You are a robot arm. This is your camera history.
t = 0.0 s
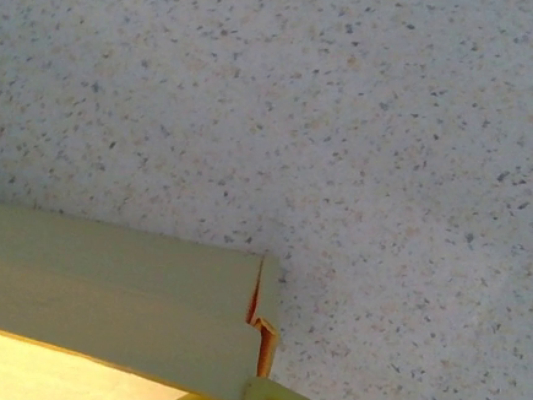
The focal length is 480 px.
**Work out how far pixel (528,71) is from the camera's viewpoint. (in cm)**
about 23.1 cm

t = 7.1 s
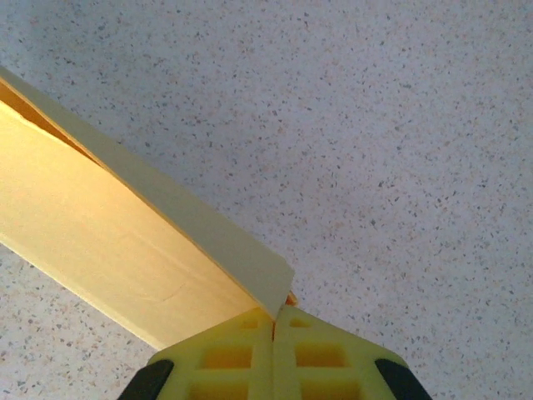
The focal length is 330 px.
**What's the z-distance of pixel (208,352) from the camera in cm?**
about 7.1 cm

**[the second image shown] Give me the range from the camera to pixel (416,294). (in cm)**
about 22.8 cm

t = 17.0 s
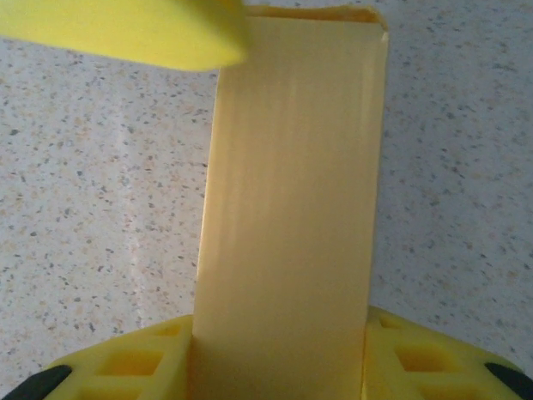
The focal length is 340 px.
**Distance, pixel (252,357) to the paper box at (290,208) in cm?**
about 3.5 cm

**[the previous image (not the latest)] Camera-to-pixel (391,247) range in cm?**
about 23.5 cm

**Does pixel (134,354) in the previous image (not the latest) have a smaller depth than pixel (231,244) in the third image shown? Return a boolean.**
false

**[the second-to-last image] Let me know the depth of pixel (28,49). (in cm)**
about 24.4 cm

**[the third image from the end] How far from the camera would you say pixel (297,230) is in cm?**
about 22.6 cm

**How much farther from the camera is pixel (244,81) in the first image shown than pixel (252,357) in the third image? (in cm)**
15.5 cm

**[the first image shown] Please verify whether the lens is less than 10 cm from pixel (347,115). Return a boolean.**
false

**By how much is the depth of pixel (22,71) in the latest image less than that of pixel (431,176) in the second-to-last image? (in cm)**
5.4 cm

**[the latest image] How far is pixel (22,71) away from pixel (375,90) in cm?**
about 21.8 cm

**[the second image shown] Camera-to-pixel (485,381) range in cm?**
about 21.7 cm

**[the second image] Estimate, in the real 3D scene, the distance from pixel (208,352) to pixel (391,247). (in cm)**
about 19.3 cm

